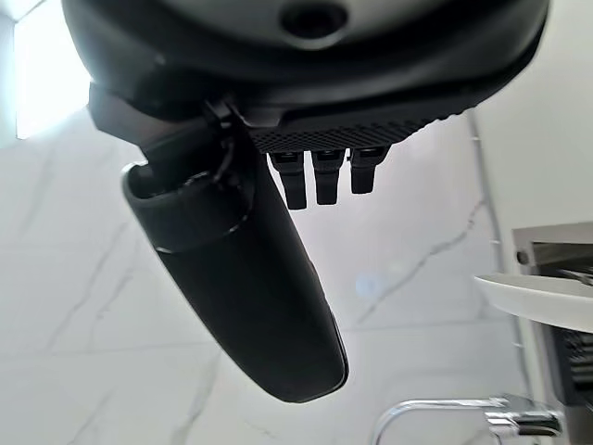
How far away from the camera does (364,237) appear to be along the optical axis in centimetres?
61.0

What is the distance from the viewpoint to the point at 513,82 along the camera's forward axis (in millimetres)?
427

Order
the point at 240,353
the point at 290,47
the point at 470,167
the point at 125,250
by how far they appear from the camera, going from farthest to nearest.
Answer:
the point at 125,250 → the point at 470,167 → the point at 240,353 → the point at 290,47

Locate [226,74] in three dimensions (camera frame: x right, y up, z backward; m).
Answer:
(-0.012, 0.026, -0.047)

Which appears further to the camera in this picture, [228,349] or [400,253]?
[400,253]

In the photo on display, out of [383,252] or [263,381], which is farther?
[383,252]

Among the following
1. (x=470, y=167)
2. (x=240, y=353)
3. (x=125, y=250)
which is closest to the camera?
(x=240, y=353)

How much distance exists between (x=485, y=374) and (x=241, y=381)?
497mm

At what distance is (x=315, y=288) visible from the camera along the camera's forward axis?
0.07 meters

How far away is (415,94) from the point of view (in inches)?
2.02

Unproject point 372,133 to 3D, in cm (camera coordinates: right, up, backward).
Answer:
(1.9, 2.4, -6.9)

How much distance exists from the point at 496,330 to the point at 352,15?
63.9cm

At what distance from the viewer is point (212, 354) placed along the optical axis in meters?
0.65

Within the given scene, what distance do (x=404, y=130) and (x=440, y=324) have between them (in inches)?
23.11

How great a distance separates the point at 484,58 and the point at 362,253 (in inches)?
22.83

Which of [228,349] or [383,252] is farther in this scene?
[383,252]

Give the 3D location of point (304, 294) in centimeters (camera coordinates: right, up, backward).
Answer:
(0.2, -1.6, -6.9)

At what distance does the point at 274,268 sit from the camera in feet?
0.21

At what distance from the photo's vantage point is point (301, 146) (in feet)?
0.25

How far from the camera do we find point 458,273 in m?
0.55

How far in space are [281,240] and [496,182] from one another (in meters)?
0.60

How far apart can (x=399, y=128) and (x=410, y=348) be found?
604 mm

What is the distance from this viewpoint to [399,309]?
579 millimetres
